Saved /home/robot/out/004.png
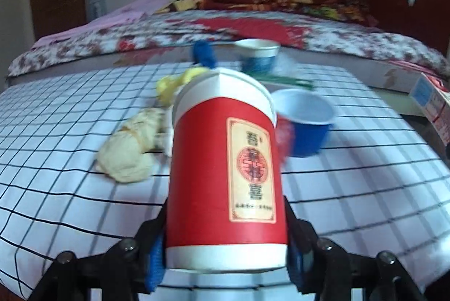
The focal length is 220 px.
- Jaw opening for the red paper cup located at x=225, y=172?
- 4.1 centimeters.
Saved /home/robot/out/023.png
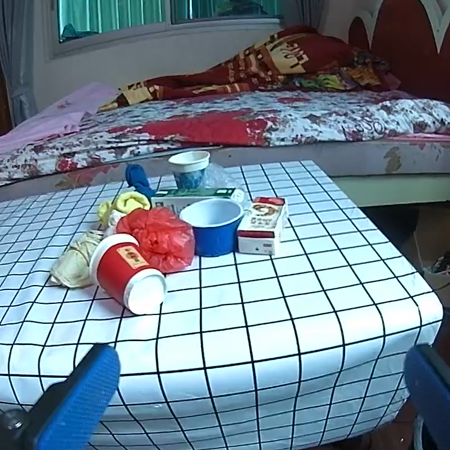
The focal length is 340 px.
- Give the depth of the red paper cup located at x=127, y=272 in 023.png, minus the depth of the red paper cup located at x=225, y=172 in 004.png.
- 26.9 centimeters.
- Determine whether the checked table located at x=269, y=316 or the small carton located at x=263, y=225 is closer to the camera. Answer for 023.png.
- The checked table.
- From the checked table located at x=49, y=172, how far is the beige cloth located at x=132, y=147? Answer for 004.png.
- 13.1 centimeters.
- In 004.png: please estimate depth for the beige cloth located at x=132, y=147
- 22.4 centimeters.
